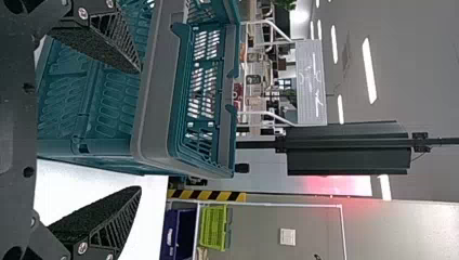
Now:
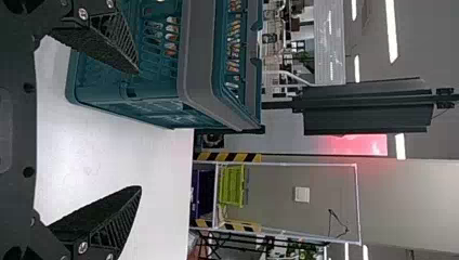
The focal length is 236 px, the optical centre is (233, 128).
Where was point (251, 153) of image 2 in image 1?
[235, 191]
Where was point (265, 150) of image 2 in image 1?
[250, 188]
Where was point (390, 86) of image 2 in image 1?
[369, 128]
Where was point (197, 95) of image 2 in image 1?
[152, 156]
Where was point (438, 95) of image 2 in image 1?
[415, 139]
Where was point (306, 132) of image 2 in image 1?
[290, 172]
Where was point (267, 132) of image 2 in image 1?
[252, 171]
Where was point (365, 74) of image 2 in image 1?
[347, 112]
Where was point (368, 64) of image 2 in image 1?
[350, 103]
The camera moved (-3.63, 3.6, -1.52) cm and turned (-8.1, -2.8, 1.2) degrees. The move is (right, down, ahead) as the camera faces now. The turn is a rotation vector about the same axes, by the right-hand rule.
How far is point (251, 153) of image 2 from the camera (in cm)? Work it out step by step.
Same point in image 1: (235, 191)
Lens distortion: small
With the camera's turn undone = (235, 191) rotated by (8.1, 2.8, -1.2) degrees = (247, 156)
Parallax in x = 247 − 251 = -4 px, too small to triangulate
Estimated depth ≈ 229.8 cm
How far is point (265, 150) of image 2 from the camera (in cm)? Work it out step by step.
Same point in image 1: (250, 188)
Lens distortion: small
With the camera's turn undone = (250, 188) rotated by (8.1, 2.8, -1.2) degrees = (262, 153)
Parallax in x = 262 − 265 = -3 px, too small to triangulate
Estimated depth ≈ 226.6 cm
